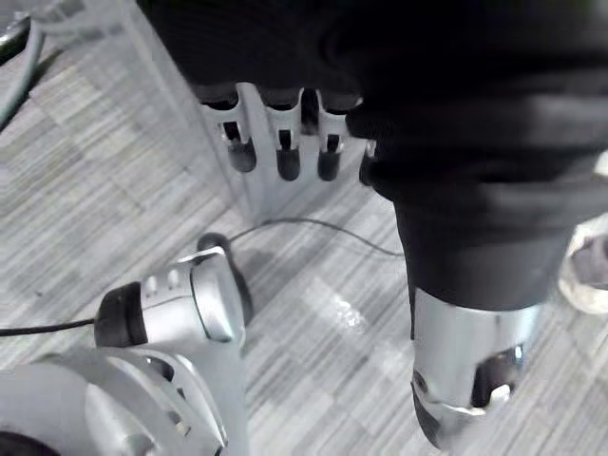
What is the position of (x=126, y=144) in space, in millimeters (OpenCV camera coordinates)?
(-414, -203, 639)

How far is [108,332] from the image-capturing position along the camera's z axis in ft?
0.77

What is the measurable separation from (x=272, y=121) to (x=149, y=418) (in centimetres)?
16.0

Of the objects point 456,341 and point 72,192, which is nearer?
point 456,341

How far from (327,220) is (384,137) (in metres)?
0.59

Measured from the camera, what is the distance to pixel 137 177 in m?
0.63

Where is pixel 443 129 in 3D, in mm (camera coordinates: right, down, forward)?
(28, -23, 62)

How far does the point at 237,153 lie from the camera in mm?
172

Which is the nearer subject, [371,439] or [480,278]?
[480,278]

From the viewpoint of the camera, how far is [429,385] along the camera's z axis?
120 mm

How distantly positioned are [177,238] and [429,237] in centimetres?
61.0

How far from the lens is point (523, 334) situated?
0.318 ft

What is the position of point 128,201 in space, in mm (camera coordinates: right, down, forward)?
(-393, -74, 613)

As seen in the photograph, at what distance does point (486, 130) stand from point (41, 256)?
0.78 m

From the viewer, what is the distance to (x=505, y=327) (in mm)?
94

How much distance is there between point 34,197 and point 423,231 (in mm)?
804

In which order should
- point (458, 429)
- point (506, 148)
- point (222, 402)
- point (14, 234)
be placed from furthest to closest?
point (14, 234)
point (222, 402)
point (458, 429)
point (506, 148)

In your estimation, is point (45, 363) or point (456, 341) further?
point (45, 363)

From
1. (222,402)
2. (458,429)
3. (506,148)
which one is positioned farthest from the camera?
(222,402)

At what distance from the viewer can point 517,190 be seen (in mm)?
69

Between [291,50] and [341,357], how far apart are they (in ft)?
2.09

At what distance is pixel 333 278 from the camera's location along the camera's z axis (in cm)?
64.6

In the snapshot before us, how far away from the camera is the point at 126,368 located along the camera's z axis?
15.2 centimetres
